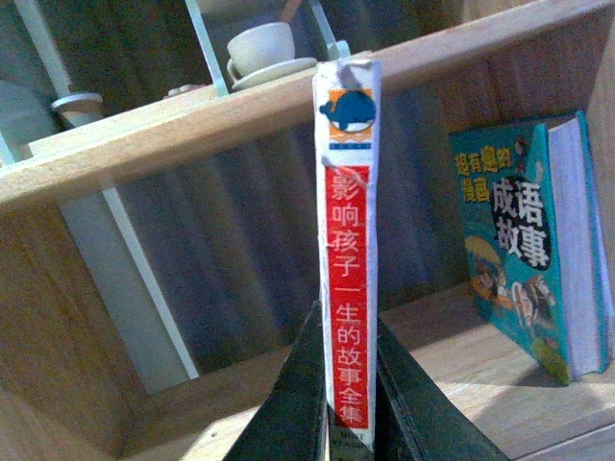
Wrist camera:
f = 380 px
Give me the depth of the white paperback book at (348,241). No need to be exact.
63 mm
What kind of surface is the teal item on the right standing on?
It is standing on a light wooden shelf.
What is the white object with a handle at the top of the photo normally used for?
It is normally used for drinking hot drinks such as tea or coffee.
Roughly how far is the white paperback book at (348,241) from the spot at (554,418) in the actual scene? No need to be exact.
370 mm
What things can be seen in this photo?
Two books, a cup and saucer, shelves, a black gripper
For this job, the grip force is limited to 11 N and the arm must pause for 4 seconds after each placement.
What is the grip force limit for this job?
The grip force limit is 11 N.
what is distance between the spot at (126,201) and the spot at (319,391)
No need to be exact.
613 mm
